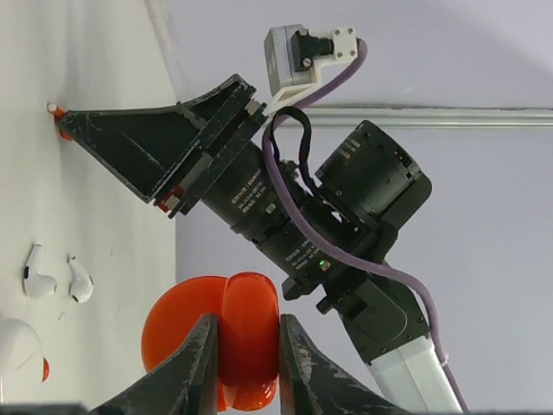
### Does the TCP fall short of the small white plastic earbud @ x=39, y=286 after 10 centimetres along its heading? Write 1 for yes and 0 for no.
0

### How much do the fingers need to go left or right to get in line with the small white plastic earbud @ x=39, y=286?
left by 0.117 metres

